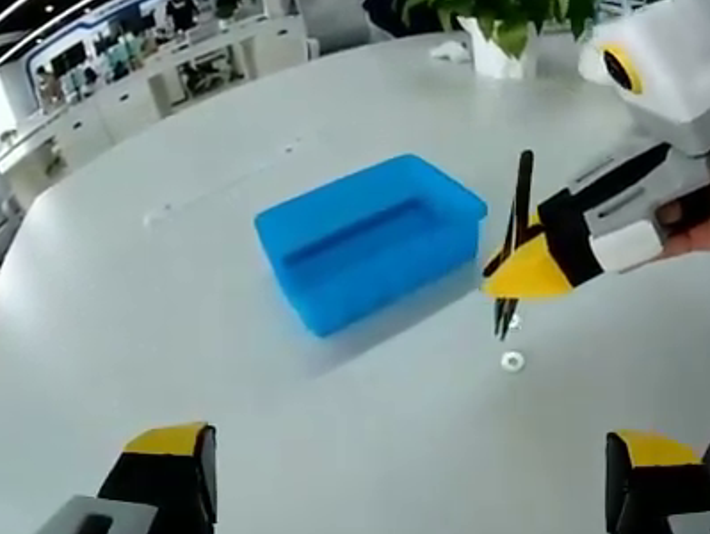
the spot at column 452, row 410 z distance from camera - 23 centimeters.
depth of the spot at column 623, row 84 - 13 centimeters.
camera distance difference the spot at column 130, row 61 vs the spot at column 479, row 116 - 298 centimeters.
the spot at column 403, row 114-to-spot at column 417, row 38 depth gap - 45 centimeters.
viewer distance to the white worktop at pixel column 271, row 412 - 25 centimeters.
